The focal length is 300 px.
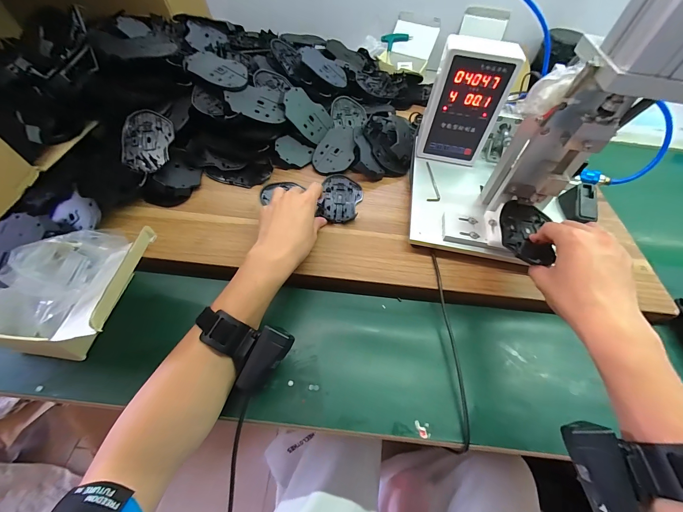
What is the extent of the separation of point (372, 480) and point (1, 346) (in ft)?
1.684

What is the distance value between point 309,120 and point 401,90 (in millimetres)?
293

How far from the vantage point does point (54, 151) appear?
44.4cm

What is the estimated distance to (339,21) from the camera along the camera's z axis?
858 mm

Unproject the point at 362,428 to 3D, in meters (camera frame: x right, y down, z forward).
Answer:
(0.025, 0.198, 0.341)

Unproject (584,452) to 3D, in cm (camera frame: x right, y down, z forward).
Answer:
(19.9, 16.1, 24.4)

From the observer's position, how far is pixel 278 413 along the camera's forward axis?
34.0 centimetres

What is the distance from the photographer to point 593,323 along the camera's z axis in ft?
0.890

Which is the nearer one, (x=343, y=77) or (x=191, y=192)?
(x=191, y=192)

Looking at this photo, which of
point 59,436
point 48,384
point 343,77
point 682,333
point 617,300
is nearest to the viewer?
point 617,300

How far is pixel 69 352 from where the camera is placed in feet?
1.137

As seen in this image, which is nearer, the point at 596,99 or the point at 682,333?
the point at 596,99

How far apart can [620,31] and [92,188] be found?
2.093 feet

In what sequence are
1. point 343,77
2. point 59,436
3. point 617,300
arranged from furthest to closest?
1. point 59,436
2. point 343,77
3. point 617,300

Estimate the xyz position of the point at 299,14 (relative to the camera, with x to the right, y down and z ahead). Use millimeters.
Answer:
(-122, -697, 858)

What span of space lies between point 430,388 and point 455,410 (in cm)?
3.5

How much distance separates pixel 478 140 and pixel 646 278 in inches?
13.13

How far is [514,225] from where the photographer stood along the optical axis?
40.5 cm

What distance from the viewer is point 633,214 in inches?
42.77

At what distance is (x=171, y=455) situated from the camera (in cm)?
27.8

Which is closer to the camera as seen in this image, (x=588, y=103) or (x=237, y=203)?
(x=588, y=103)

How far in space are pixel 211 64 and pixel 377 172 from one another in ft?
1.172

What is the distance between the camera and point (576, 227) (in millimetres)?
313
